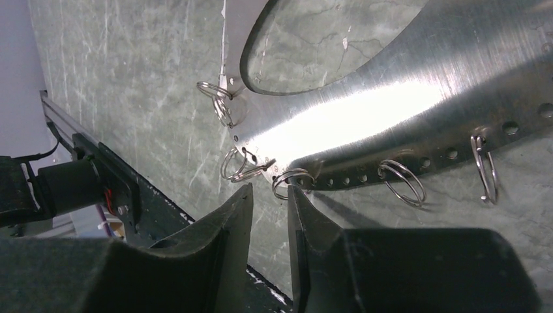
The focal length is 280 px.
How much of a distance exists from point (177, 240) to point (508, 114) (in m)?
0.110

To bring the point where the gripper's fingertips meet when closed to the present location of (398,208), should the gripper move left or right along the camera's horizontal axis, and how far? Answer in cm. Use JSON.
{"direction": "right", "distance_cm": 5.8}

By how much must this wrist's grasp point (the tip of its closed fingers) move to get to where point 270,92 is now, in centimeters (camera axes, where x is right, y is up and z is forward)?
(-0.1, 5.4, 1.0)

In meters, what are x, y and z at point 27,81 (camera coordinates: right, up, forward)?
(-0.470, 0.137, 0.516)

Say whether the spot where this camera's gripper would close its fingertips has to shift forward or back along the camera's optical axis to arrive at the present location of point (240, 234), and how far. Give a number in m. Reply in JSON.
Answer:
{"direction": "back", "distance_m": 0.043}

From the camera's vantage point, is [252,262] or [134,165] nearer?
[252,262]

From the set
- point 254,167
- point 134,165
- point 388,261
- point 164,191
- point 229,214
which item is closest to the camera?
point 388,261

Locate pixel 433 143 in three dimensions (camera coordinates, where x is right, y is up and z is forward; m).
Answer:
(0.059, 0.005, 0.110)

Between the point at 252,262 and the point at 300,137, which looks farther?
the point at 252,262

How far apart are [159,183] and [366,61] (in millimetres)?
240

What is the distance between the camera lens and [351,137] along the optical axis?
0.433 ft

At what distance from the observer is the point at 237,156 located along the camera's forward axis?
19.2 cm

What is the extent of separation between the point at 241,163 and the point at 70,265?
0.159m

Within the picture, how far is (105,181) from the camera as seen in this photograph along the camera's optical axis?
1.176 feet

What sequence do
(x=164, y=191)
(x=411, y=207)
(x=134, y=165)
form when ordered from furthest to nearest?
1. (x=134, y=165)
2. (x=164, y=191)
3. (x=411, y=207)

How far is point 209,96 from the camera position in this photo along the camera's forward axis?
19.7 cm

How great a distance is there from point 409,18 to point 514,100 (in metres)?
0.046

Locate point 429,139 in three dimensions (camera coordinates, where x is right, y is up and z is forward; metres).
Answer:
(0.058, 0.006, 0.110)

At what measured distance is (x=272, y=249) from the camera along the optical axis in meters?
0.191

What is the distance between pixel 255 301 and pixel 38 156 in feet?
1.111

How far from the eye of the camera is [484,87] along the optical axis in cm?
9.5

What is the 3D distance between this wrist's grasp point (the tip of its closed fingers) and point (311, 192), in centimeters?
2.4

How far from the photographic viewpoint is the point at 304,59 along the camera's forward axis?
139mm

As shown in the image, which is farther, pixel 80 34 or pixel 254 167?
pixel 80 34

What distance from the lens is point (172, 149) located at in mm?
249

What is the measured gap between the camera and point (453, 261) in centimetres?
3.1
